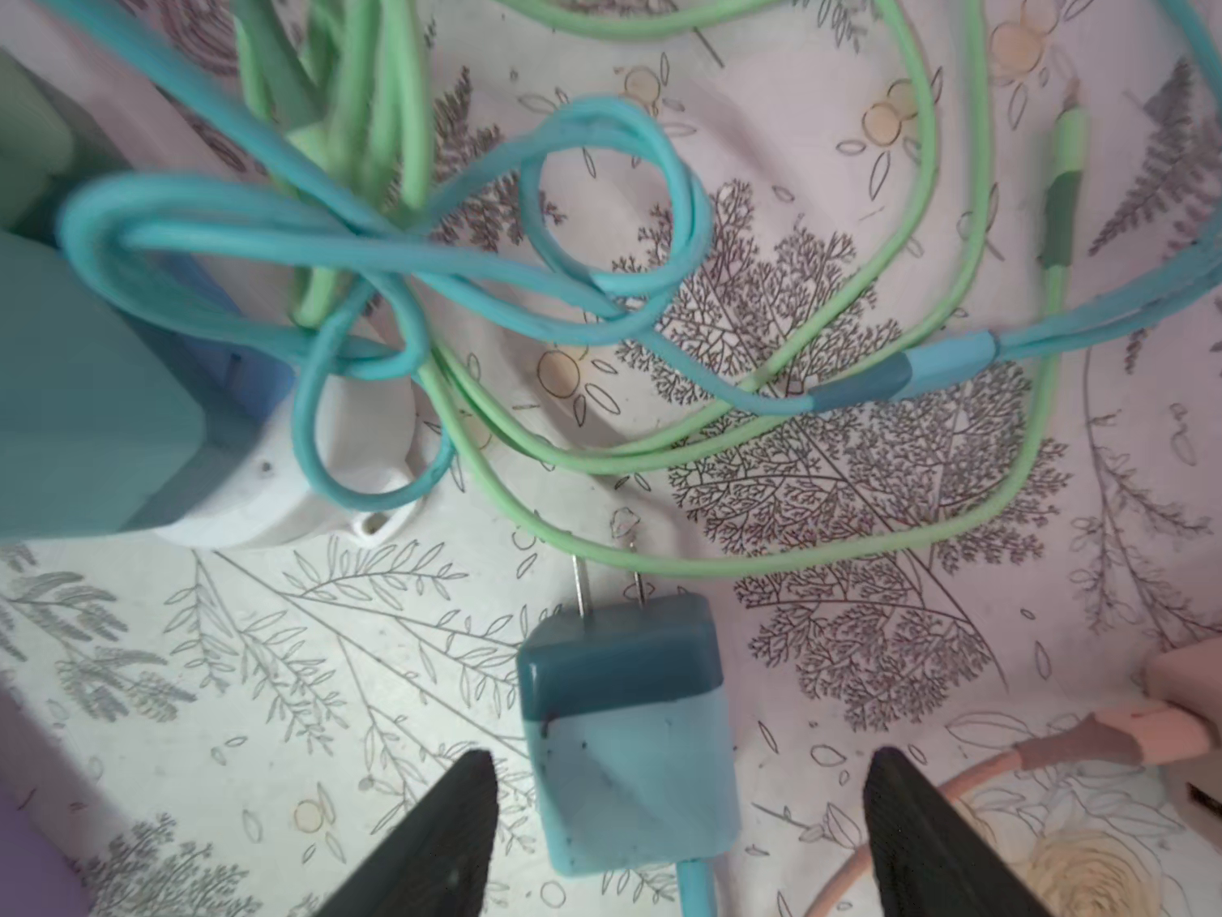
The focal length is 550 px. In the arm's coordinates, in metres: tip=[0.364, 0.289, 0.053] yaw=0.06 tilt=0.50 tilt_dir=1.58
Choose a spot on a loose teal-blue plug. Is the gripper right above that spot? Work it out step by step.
Loose teal-blue plug: pixel (631, 732)
Spot straight below the gripper: (681, 754)
Error right in the picture ≈ -0.011 m
Error up in the picture ≈ 0.005 m
Picture right, in the arm's axes = (cos(yaw), sin(yaw)) = (cos(0.06), sin(0.06)) = (0.998, 0.060)
Picture up, in the arm's axes = (-sin(yaw), cos(yaw)) = (-0.060, 0.998)
Move = error right × picture right + error up × picture up = -0.011 × (0.998, 0.060) + 0.005 × (-0.060, 0.998) = (-0.011, 0.004) m
Goal = tip + move = (0.364, 0.289) + (-0.011, 0.004) = (0.353, 0.293) m
Length of the move = √((-0.011)² + 0.004²) = 0.012 m
Lined up (within 0.02 m)? 0.012 < 0.02, so yes
